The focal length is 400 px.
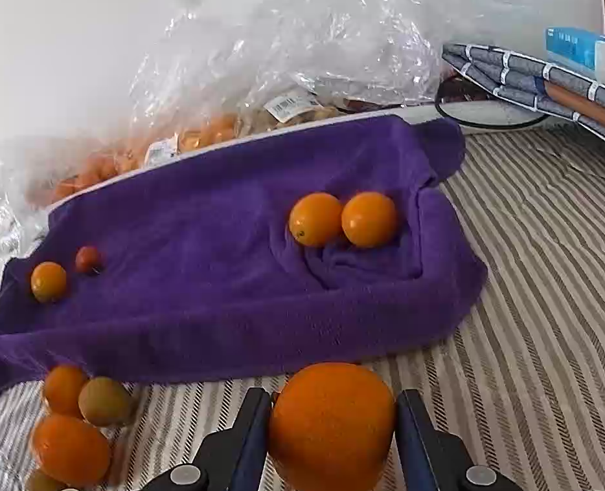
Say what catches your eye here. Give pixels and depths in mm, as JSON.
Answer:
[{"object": "purple towel", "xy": [208, 273], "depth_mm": 253}]

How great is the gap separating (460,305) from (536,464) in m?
0.076

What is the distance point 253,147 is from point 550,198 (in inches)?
9.45

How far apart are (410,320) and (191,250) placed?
0.178 meters

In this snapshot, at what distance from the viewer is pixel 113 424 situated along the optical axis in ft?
0.572

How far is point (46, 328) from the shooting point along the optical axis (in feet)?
0.856

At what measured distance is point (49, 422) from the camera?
0.477 feet

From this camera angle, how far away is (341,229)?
9.06 inches

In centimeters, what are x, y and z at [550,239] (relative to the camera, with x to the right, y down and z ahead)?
(14.6, -0.8, 20.5)

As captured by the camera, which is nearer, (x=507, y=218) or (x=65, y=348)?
(x=65, y=348)

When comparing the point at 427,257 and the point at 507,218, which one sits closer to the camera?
the point at 427,257

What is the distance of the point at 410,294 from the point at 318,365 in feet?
0.183

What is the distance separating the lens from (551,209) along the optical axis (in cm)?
22.5

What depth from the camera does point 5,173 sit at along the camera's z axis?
0.346 metres

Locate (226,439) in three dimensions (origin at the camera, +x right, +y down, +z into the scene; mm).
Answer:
(-19, 47, 88)

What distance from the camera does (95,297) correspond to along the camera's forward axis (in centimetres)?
27.3

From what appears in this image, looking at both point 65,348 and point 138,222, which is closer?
point 65,348

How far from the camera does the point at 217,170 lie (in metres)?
0.347
